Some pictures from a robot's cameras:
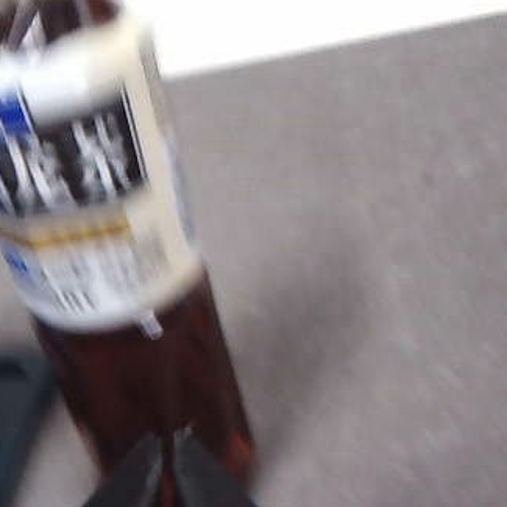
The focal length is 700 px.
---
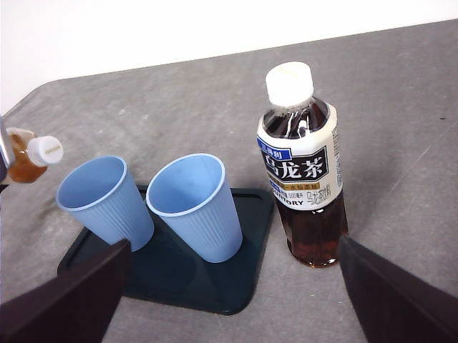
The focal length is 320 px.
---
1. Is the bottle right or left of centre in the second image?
right
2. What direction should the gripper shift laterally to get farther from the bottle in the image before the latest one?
right
